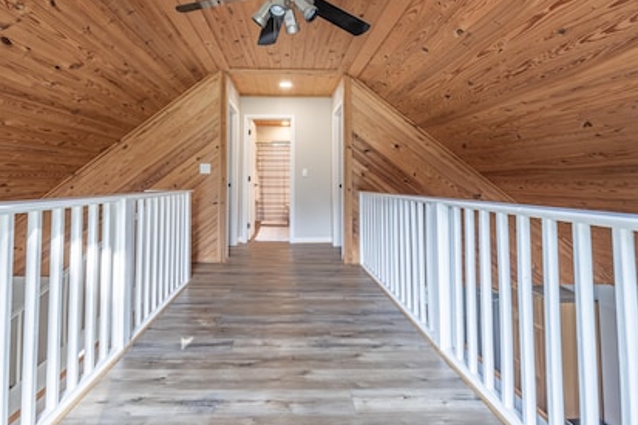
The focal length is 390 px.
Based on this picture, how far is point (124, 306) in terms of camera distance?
1.87 metres

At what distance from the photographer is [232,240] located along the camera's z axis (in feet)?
17.2

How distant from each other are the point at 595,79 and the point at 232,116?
382 centimetres

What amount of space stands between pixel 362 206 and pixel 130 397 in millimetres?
3135

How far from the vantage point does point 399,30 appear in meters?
3.02

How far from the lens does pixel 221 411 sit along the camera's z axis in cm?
142

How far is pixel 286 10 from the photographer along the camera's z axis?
2.16 metres

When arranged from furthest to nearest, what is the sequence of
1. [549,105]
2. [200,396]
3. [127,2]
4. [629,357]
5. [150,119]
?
[150,119] → [549,105] → [127,2] → [200,396] → [629,357]

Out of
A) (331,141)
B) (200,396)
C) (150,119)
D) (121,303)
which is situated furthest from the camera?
(331,141)

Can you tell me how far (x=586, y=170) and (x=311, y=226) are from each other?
345 centimetres

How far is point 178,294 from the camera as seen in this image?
2.92 m

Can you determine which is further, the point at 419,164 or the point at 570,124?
the point at 419,164

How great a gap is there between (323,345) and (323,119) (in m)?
4.21

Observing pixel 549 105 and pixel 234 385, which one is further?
pixel 549 105

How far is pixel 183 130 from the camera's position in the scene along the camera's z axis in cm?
418

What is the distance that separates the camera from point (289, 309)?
269 cm

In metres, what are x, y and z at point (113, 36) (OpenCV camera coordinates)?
(-1.39, -1.18, 2.45)

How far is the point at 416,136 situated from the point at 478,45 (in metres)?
1.84

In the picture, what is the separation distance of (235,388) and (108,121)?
3.03m

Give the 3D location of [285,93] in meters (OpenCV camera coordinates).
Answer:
(-0.53, -1.67, 5.53)

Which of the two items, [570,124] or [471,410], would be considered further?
[570,124]

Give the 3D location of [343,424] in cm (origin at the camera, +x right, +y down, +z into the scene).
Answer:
(7, 76, 142)

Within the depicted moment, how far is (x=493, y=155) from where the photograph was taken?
389 cm
